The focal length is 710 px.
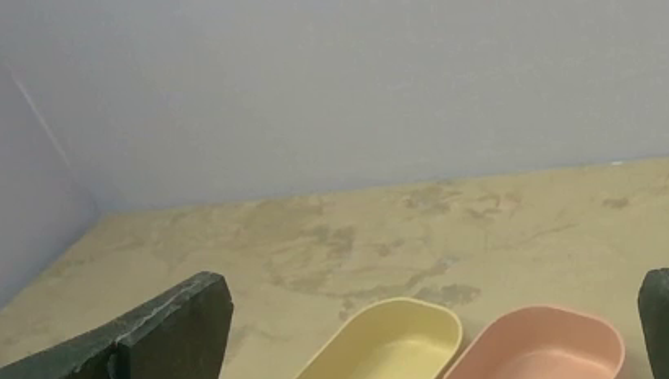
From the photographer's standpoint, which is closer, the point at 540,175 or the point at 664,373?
the point at 664,373

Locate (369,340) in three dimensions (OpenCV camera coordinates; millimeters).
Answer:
(28, 113, 538)

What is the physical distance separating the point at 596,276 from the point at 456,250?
141 mm

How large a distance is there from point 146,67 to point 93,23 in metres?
0.07

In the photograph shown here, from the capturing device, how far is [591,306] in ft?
1.65

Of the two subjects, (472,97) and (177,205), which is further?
(177,205)

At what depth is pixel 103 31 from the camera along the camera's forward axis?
0.85m

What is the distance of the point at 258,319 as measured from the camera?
0.66 meters

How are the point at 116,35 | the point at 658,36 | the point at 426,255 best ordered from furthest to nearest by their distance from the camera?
1. the point at 116,35
2. the point at 426,255
3. the point at 658,36

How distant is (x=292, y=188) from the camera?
85.6 centimetres

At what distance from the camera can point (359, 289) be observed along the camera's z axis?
2.094 feet

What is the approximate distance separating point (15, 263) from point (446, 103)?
1.905 ft

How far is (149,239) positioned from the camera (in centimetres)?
90.4

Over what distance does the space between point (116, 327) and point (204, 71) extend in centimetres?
72.8

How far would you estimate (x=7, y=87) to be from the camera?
0.95 m

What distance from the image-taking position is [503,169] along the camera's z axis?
2.336 feet

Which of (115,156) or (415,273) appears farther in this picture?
(115,156)

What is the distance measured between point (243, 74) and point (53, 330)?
338mm

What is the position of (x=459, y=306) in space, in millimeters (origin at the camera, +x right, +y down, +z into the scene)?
(102, 94, 566)

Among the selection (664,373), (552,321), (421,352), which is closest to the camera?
(664,373)

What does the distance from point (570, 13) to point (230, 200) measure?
1.594 feet

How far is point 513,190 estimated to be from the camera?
67.6cm

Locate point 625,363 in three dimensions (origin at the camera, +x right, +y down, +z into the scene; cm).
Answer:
(17.2, 10.3, 39.9)
